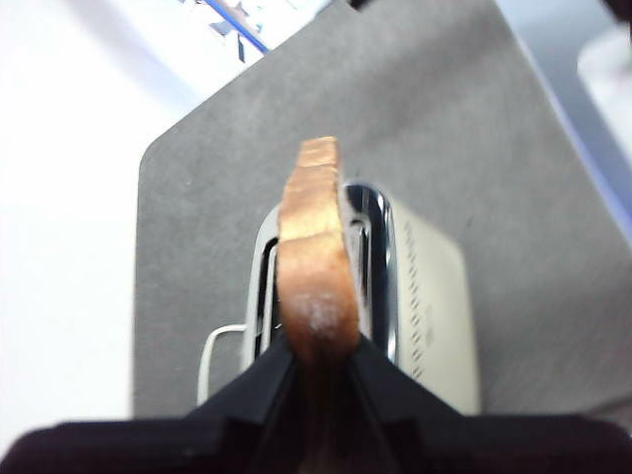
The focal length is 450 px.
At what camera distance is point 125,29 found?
1176mm

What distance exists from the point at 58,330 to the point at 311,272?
0.77m

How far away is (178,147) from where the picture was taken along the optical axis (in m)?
0.96

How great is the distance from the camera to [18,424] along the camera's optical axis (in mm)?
636

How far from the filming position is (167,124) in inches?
44.93

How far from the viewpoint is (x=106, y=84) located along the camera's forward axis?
1.04 metres

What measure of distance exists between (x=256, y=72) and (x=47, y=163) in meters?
0.42

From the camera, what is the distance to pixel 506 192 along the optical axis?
49.2 centimetres

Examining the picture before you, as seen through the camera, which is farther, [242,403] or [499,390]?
[499,390]

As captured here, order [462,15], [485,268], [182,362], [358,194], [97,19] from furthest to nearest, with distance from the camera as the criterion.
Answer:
[97,19]
[182,362]
[462,15]
[485,268]
[358,194]

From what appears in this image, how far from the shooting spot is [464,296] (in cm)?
45.1

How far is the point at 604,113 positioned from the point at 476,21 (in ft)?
0.72

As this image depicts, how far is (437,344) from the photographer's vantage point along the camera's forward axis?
375 millimetres

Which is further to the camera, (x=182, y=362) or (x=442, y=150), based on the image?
(x=182, y=362)

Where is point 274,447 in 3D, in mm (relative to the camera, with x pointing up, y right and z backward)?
(-38, -7, -81)

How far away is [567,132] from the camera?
0.47 meters

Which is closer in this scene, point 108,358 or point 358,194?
point 358,194

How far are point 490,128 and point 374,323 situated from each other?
1.039 ft

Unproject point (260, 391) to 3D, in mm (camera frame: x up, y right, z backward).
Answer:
(-30, -11, -87)

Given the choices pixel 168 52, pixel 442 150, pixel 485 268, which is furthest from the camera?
pixel 168 52

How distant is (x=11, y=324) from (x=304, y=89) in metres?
0.58

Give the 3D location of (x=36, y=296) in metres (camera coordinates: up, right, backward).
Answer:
(-0.096, -0.445, -0.732)

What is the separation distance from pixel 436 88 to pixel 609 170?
23.9 cm
